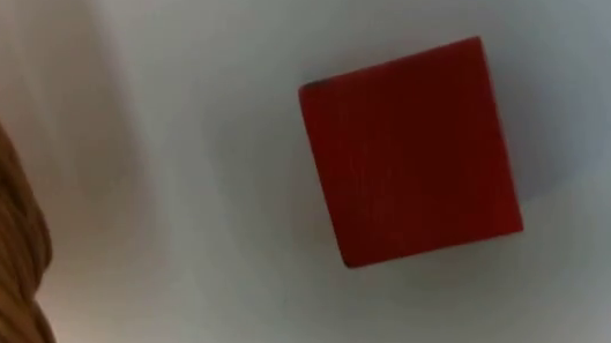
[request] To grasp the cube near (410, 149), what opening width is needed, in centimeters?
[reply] 4.8 cm
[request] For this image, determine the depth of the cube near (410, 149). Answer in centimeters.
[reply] 18.0 cm
